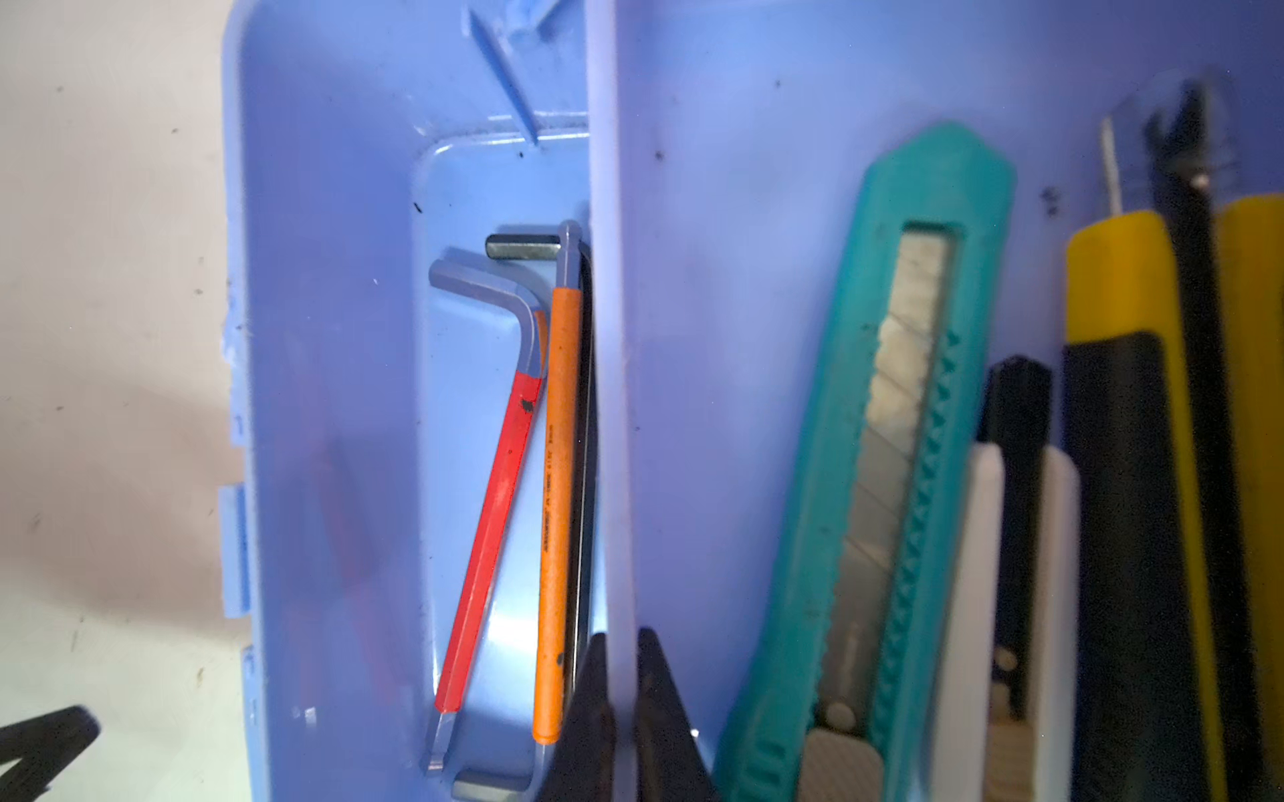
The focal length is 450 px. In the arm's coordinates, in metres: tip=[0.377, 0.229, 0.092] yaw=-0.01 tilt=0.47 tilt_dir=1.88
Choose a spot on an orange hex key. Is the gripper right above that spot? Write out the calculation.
Orange hex key: pixel (556, 520)
Where the gripper would land: (640, 549)
Offset right in the image ~ -0.028 m
Offset up in the image ~ 0.011 m
Image right, in the arm's axes = (cos(yaw), sin(yaw)) = (cos(-0.01), sin(-0.01)) = (1.000, -0.010)
Image up, in the arm's axes = (-sin(yaw), cos(yaw)) = (0.010, 1.000)
Move = offset right * image right + offset up * image up = -0.028 * (1.000, -0.010) + 0.011 * (0.010, 1.000) = (-0.028, 0.011) m
Target = tip + move = (0.377, 0.229) + (-0.028, 0.011) = (0.349, 0.240) m
Distance to move = sqrt((-0.028)**2 + 0.011**2) = 0.030 m
Lined up (within 0.02 m)? 0.030 >= 0.02, so no
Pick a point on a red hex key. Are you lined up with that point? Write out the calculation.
Red hex key: pixel (487, 542)
Where the gripper would land: (640, 549)
Offset right in the image ~ -0.058 m
Offset up in the image ~ -0.001 m
Image right, in the arm's axes = (cos(yaw), sin(yaw)) = (cos(-0.01), sin(-0.01)) = (1.000, -0.010)
Image up, in the arm's axes = (-sin(yaw), cos(yaw)) = (0.010, 1.000)
Move = offset right * image right + offset up * image up = -0.058 * (1.000, -0.010) + (-0.001) * (0.010, 1.000) = (-0.058, 0.000) m
Target = tip + move = (0.377, 0.229) + (-0.058, 0.000) = (0.319, 0.229) m
Distance to move = sqrt((-0.058)**2 + 0.000**2) = 0.058 m
Lined up (within 0.02 m)? 0.058 >= 0.02, so no
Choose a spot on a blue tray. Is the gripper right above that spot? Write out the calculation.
Blue tray: pixel (616, 348)
Where the gripper would land: (640, 549)
Offset right in the image ~ 0.003 m
Offset up in the image ~ 0.060 m
Image right, in the arm's axes = (cos(yaw), sin(yaw)) = (cos(-0.01), sin(-0.01)) = (1.000, -0.010)
Image up, in the arm's axes = (-sin(yaw), cos(yaw)) = (0.010, 1.000)
Move = offset right * image right + offset up * image up = 0.003 * (1.000, -0.010) + 0.060 * (0.010, 1.000) = (0.004, 0.060) m
Target = tip + move = (0.377, 0.229) + (0.004, 0.060) = (0.381, 0.289) m
Distance to move = sqrt(0.004**2 + 0.060**2) = 0.060 m
Lined up (within 0.02 m)? 0.060 >= 0.02, so no
